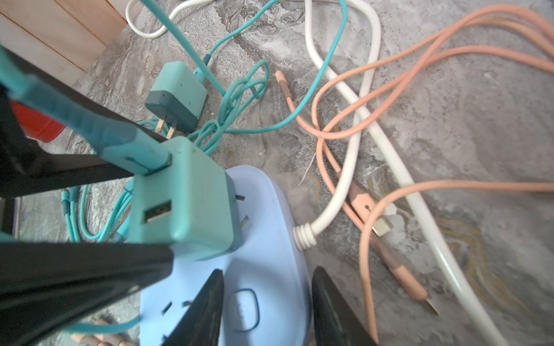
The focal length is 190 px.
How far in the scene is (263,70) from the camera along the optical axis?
0.597 ft

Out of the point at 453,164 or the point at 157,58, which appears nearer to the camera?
the point at 453,164

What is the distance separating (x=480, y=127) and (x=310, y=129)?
0.294 feet

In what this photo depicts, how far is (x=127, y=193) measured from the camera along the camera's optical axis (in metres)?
0.182

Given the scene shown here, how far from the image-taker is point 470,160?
101mm

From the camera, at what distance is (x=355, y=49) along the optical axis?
5.93 inches

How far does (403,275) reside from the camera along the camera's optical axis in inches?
3.56

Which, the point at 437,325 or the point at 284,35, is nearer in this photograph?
the point at 437,325

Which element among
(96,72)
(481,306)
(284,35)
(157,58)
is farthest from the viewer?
(96,72)

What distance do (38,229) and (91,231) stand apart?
0.112m

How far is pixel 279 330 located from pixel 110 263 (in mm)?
70

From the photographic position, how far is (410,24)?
0.459 feet

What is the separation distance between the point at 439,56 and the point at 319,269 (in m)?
0.141

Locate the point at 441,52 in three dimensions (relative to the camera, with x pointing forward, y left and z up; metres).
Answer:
(0.120, -0.111, 0.068)

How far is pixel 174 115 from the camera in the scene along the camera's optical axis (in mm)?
168

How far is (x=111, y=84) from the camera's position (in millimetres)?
298

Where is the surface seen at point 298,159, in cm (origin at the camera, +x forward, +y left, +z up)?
(13.8, -2.5, 0.7)
